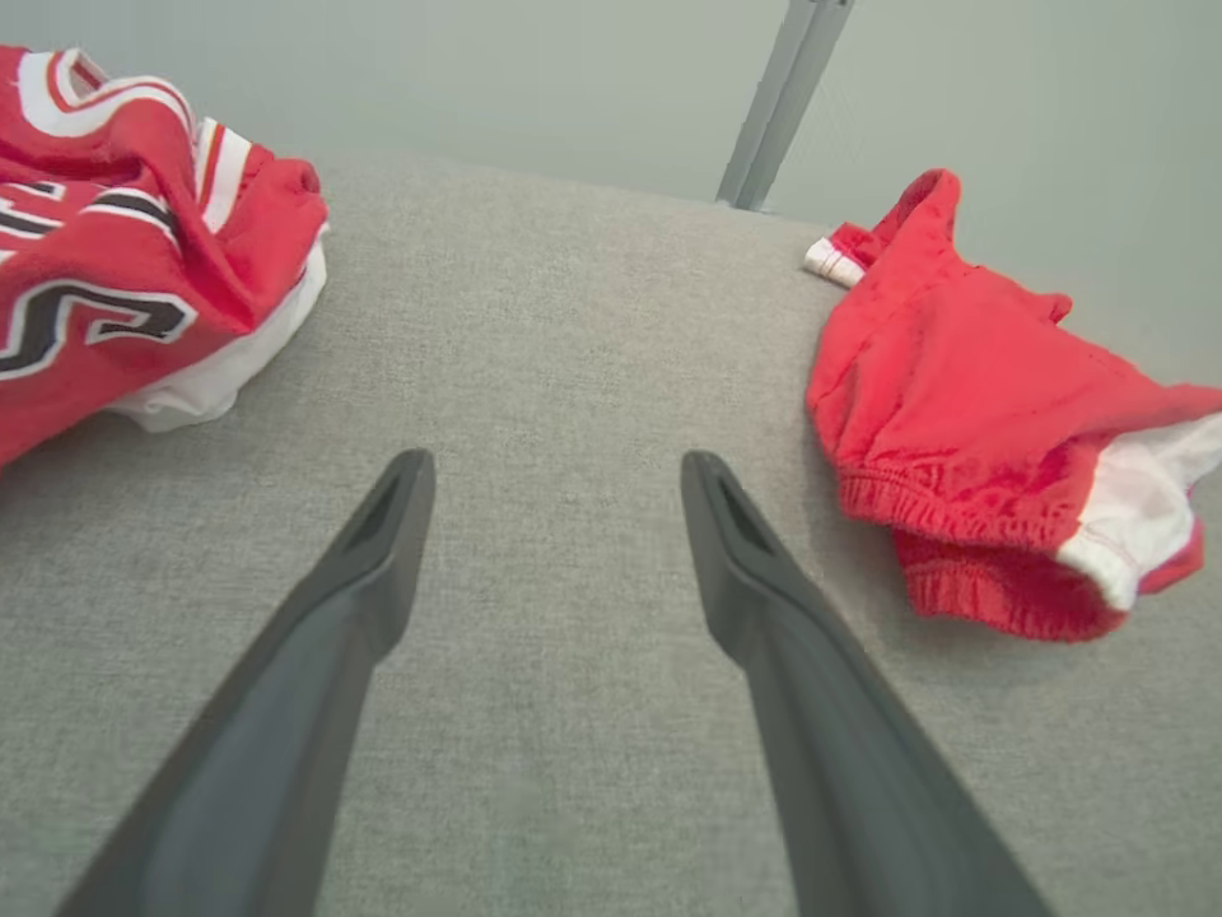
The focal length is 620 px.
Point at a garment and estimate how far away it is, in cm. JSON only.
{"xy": [1016, 450], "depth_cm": 20.7}
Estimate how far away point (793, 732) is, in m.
0.069
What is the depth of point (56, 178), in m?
0.182
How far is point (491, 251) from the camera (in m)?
0.324
